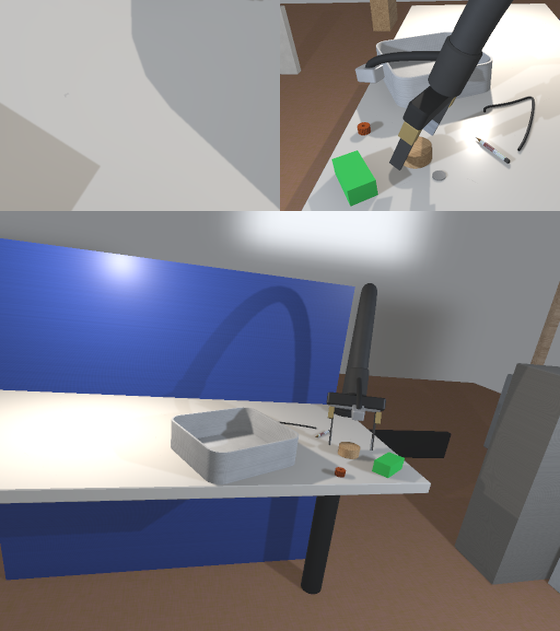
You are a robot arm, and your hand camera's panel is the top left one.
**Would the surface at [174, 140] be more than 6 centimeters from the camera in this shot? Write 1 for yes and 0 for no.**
1

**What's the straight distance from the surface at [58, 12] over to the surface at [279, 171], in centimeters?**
8.8 centimeters

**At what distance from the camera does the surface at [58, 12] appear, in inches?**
5.1 inches

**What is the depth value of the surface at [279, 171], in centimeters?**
13.8 centimeters

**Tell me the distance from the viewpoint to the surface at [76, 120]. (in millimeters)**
130 millimeters

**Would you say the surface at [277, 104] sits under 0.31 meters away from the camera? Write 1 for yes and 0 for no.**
1

